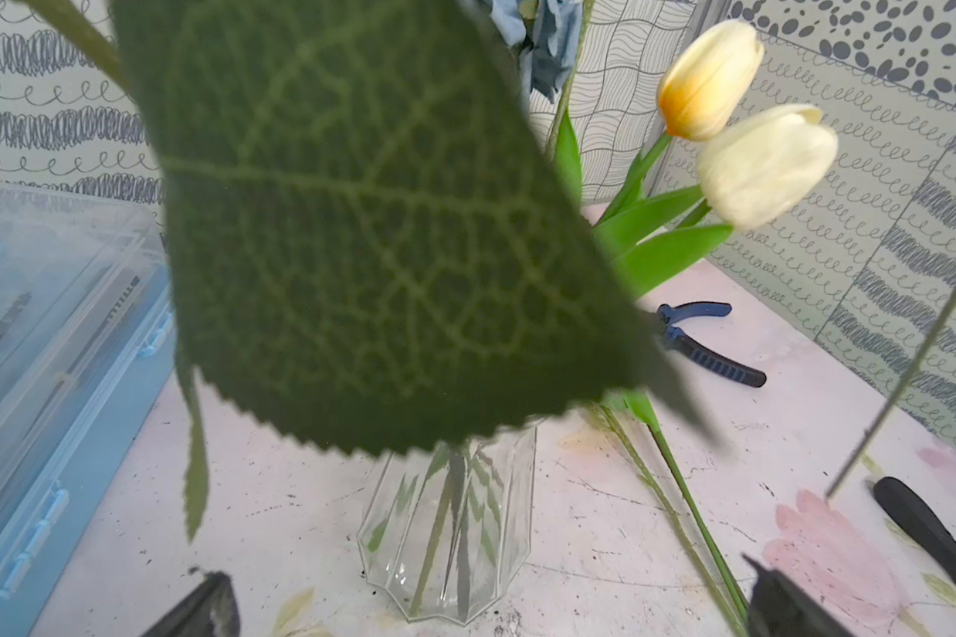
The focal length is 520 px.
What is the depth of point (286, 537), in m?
0.340
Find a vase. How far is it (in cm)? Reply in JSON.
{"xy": [445, 528], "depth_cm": 27.6}
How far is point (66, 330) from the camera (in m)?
0.316
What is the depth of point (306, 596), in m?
0.317
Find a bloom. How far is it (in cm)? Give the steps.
Pixel: (769, 158)
Edge pixels: (744, 120), (792, 205)
Apparent size = √((792 - 744)² + (205 - 120)²) = 98 px
Physical size ≈ 3.3 cm
Distance = focal length · physical size / apparent size = 520 · 3.3 / 98 = 17.5 cm
